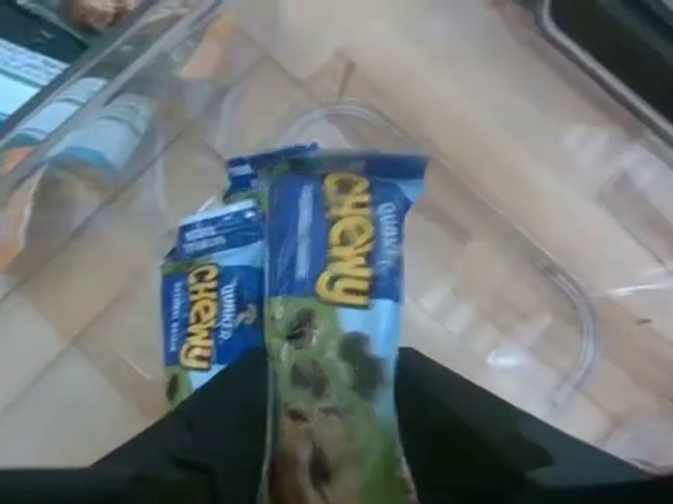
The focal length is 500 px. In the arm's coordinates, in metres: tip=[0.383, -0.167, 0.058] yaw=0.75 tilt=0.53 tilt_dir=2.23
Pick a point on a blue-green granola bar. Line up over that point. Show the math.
Blue-green granola bar: at (331, 248)
Spot straight below the gripper: (331, 366)
Gap right in the image ~ -0.002 m
Gap up in the image ~ 0.023 m
Image right, in the arm's axes = (cos(yaw), sin(yaw)) = (cos(0.75), sin(0.75)) = (0.732, 0.682)
Image up, in the arm's axes = (-sin(yaw), cos(yaw)) = (-0.682, 0.732)
Move = gap right * image right + gap up * image up = -0.002 * (0.732, 0.682) + 0.023 * (-0.682, 0.732) = (-0.017, 0.015) m
Target = tip + move = (0.383, -0.167) + (-0.017, 0.015) = (0.366, -0.152) m
Length of the move = sqrt((-0.017)**2 + 0.015**2) = 0.023 m
Lined up to begin with (within 0.02 m)? 0.023 >= 0.02, so no
